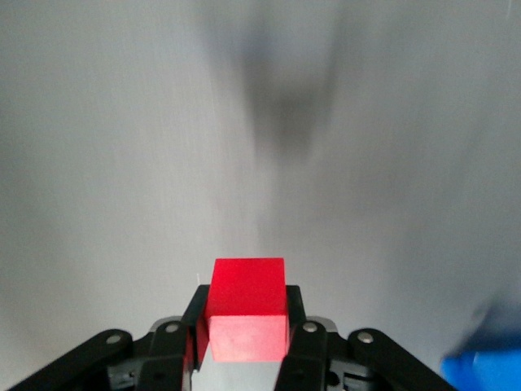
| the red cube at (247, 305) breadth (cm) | 3.4 |
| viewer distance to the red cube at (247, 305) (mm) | 131 |
